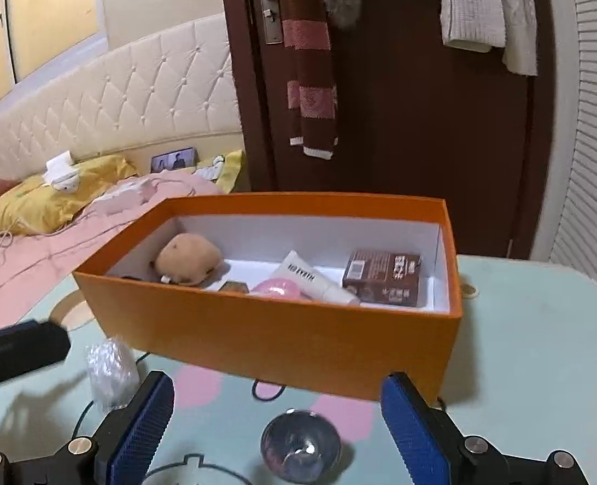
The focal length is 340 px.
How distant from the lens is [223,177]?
838 millimetres

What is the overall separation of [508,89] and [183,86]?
0.837 meters

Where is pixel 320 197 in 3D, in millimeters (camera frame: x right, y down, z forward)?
(17, -34, 249)

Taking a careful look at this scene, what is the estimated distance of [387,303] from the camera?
8.70 inches

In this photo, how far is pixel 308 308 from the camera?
142 millimetres

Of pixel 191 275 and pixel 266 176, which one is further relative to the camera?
pixel 266 176

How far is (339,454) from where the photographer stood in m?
0.142

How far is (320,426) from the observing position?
0.135 metres

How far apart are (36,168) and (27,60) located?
48.0 cm

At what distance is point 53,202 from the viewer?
2.324 ft

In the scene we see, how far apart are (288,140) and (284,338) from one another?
760 millimetres

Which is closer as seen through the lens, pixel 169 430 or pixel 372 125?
pixel 169 430

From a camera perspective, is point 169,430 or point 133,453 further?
point 169,430

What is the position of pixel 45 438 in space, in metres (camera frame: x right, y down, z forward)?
(-0.165, 0.123, 0.145)

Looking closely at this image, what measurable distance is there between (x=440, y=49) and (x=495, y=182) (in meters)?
0.360

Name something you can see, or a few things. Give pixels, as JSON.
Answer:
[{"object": "glass jar", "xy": [300, 448]}]

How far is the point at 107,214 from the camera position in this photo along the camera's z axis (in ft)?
2.385

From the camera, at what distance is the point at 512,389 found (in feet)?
0.525
